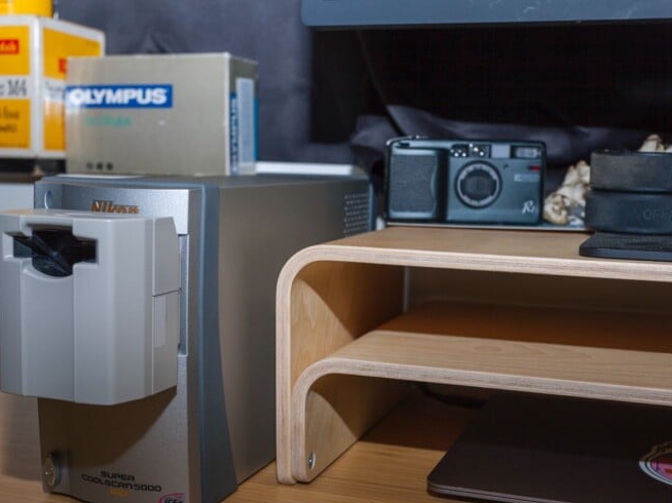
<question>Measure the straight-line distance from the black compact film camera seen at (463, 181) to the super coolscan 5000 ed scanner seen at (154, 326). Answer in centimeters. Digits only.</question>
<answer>30.8</answer>
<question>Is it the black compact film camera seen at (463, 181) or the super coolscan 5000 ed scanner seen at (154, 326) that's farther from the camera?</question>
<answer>black compact film camera</answer>
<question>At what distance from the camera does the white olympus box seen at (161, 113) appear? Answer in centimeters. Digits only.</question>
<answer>103.8</answer>
